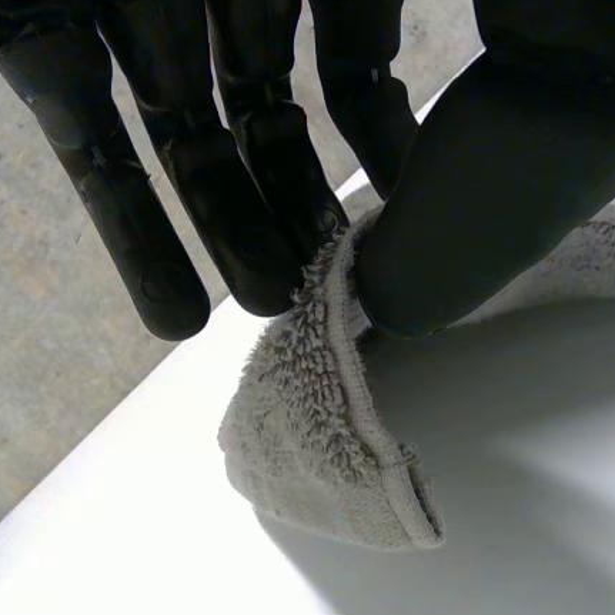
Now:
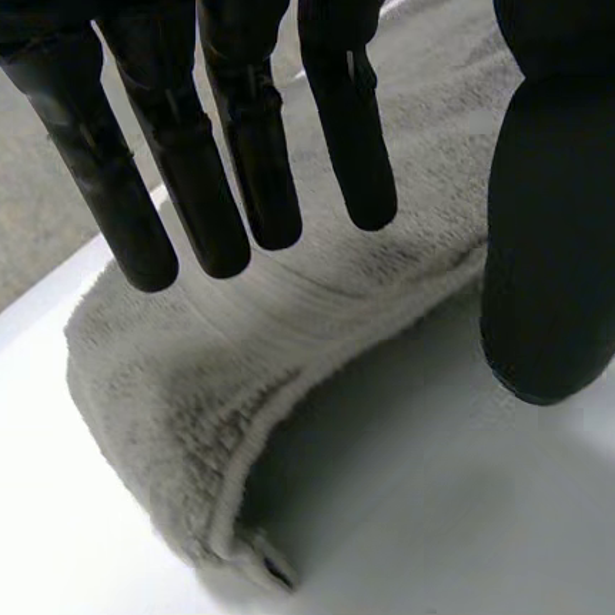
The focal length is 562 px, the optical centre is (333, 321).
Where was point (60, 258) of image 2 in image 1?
[159, 358]
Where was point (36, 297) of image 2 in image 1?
[144, 400]
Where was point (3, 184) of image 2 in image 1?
[108, 296]
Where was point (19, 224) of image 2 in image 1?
[122, 331]
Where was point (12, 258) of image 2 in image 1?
[117, 362]
